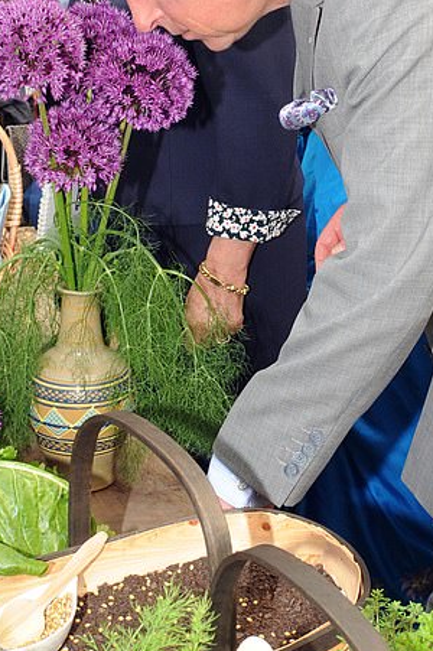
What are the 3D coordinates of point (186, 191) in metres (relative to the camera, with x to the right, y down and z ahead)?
(-0.05, -0.22, 2.06)

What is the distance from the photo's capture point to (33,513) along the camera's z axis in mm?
1353

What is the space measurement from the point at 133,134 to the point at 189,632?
3.77 feet

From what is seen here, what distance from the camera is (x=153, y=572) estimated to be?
129cm

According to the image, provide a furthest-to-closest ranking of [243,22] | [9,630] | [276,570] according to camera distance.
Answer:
[243,22]
[9,630]
[276,570]

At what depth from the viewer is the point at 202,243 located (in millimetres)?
2113

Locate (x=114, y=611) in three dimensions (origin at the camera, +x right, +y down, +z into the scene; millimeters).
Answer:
(-99, 278, 1232)

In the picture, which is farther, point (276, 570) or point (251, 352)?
point (251, 352)

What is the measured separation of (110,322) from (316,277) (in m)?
0.43

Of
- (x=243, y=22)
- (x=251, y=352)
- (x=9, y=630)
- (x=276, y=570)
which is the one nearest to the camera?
(x=276, y=570)

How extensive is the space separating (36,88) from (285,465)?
550 mm

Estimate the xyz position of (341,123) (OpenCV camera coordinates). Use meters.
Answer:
(0.13, -0.21, 1.33)

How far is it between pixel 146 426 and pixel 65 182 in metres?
0.49

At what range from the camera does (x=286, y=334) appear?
2143 mm

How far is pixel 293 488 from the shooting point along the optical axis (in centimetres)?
131

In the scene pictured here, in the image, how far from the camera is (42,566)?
1.24 metres

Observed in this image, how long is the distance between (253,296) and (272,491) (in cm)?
81

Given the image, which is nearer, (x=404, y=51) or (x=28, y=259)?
(x=404, y=51)

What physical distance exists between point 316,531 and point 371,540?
104cm

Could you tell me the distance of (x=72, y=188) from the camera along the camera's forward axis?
5.10 feet

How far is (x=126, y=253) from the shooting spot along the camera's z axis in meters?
1.69

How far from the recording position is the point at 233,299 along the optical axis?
6.18 feet

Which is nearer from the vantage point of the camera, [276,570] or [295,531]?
[276,570]
